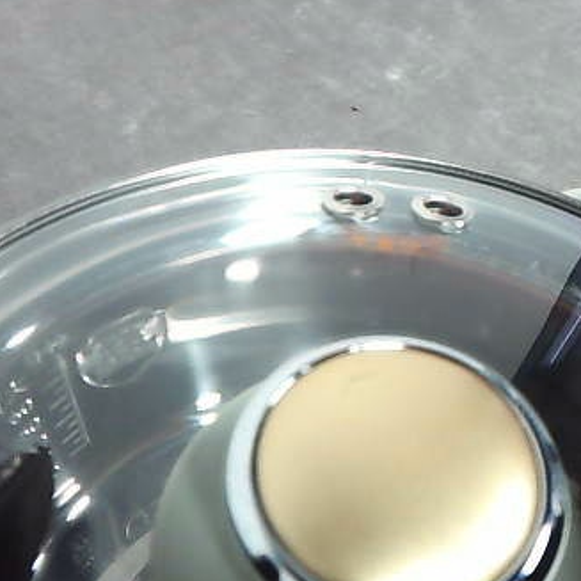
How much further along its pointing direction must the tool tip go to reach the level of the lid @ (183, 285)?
Approx. 7.4 cm.
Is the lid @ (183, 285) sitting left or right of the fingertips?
Left.
